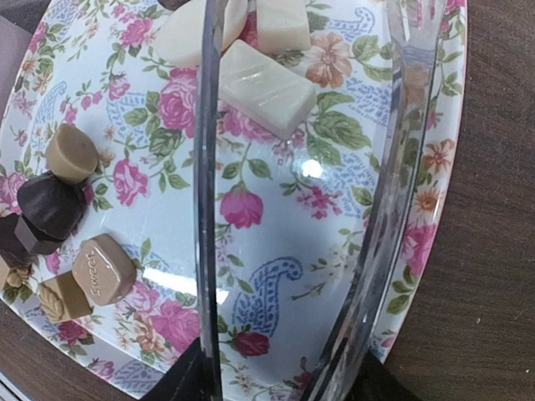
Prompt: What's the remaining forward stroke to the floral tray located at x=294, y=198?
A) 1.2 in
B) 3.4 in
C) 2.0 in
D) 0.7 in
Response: A

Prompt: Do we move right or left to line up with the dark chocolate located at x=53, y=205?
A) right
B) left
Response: B

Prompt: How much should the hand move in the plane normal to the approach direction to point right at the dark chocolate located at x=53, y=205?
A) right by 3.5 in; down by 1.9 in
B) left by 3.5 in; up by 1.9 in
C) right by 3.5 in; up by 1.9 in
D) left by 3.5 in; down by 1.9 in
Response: B

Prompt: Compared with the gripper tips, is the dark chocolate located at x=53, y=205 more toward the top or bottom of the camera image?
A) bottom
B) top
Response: B

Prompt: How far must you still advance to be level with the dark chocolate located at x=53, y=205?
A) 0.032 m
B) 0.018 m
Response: B

